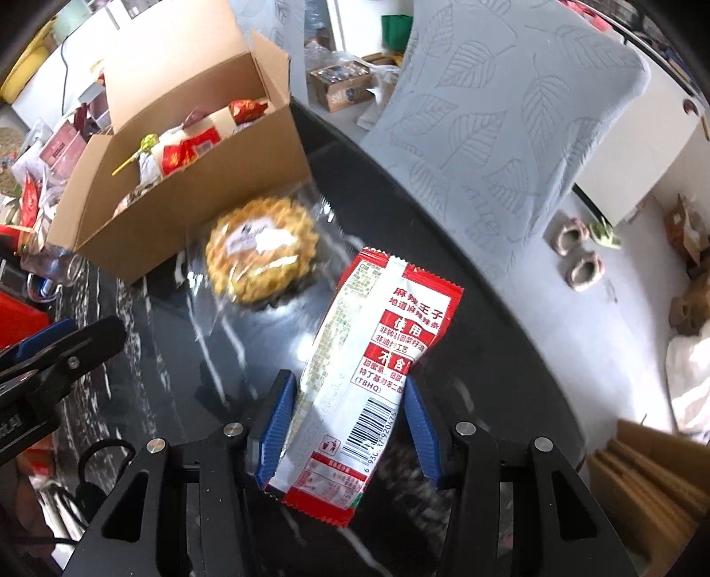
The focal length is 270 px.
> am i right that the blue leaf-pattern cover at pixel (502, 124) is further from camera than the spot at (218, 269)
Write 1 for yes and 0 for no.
1
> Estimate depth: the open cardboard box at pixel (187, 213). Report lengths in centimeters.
roughly 19 centimeters
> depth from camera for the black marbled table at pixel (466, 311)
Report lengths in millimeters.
roughly 181 millimeters
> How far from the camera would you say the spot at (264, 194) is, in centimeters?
roughly 22 centimeters
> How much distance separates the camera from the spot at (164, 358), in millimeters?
roughly 198 millimeters
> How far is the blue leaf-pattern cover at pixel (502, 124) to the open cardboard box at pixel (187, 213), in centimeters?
roughly 46 centimeters
